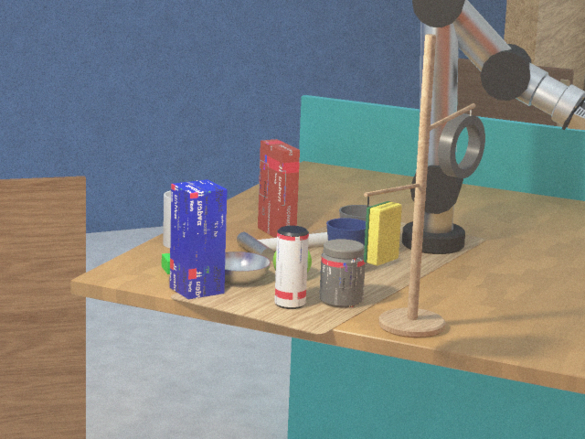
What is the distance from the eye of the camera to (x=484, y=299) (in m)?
2.547

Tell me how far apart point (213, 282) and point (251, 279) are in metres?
0.081

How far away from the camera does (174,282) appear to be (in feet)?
8.265

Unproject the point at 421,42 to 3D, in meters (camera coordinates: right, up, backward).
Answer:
(0.242, 0.331, -2.723)

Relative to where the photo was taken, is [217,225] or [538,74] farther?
[538,74]

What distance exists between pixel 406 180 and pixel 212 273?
94.0 cm

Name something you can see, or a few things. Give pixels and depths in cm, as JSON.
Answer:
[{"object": "can", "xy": [292, 267], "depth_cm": 243.0}, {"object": "box", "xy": [197, 239], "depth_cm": 246.0}]

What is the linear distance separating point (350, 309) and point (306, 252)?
0.410ft

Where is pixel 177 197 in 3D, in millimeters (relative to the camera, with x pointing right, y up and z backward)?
(-195, 38, -2469)

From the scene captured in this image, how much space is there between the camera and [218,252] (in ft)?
8.163

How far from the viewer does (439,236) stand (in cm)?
277.9

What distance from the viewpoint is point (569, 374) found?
87.69 inches

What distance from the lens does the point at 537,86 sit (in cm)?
272.1

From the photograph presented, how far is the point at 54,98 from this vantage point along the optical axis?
5.240m

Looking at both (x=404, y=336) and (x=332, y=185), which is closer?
(x=404, y=336)

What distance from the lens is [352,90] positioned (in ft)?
18.876

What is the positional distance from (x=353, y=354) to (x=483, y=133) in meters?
1.198

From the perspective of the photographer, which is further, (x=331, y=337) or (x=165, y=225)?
(x=165, y=225)
